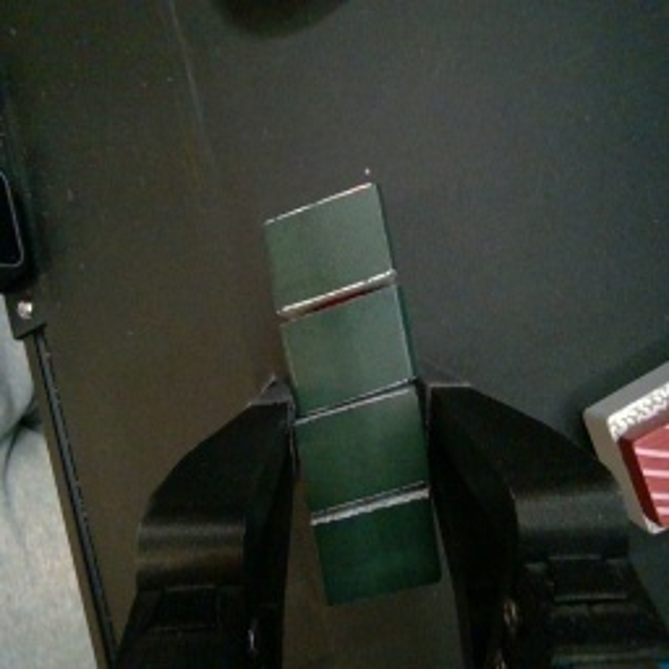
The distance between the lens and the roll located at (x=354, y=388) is 11.6 centimeters.
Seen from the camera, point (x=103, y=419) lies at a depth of 21.7 centimeters.
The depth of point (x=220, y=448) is 9.1 centimeters.
